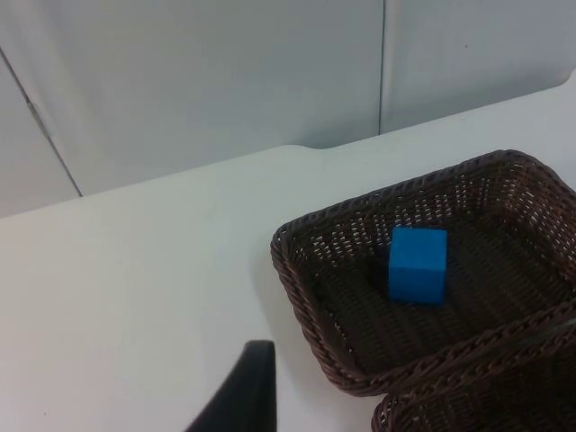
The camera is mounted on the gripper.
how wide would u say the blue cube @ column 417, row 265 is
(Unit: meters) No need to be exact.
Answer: 0.05 m
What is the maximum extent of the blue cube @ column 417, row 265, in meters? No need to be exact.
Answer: 0.07 m
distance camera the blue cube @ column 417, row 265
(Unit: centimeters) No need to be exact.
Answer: 49 cm
